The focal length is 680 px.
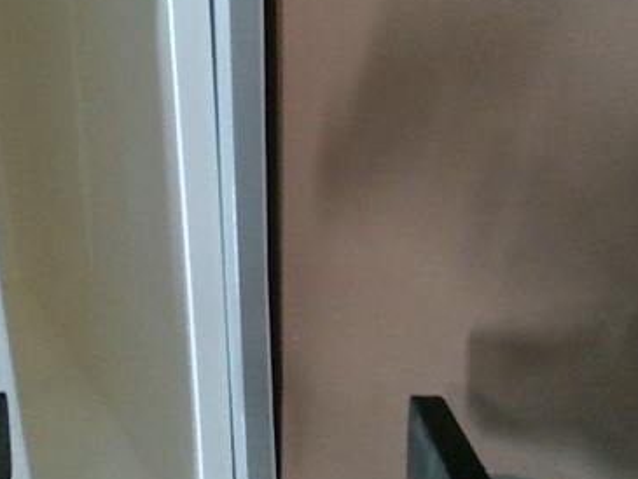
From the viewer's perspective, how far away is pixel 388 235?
174 millimetres

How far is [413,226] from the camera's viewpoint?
0.543 feet

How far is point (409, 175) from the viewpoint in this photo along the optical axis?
6.41 inches

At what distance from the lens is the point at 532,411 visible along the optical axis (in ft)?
0.486

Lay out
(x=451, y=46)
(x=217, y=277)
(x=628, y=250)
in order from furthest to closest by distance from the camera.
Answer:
(x=217, y=277), (x=451, y=46), (x=628, y=250)

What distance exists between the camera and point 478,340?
0.156 metres

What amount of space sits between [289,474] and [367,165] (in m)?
0.126

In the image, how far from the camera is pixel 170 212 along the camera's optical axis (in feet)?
0.720

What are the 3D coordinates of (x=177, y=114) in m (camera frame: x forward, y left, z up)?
(0.193, 0.041, 0.036)

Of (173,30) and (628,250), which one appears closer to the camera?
(628,250)

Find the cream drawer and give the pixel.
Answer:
(83, 273)

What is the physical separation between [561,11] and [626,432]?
0.251ft

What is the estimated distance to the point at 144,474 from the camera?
310 millimetres

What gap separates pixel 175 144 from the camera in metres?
0.198

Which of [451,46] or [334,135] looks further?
[334,135]

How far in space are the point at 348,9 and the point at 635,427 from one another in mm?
110

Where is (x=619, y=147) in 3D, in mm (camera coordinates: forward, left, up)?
(119, -51, 16)

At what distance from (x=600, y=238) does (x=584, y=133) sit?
1.9cm
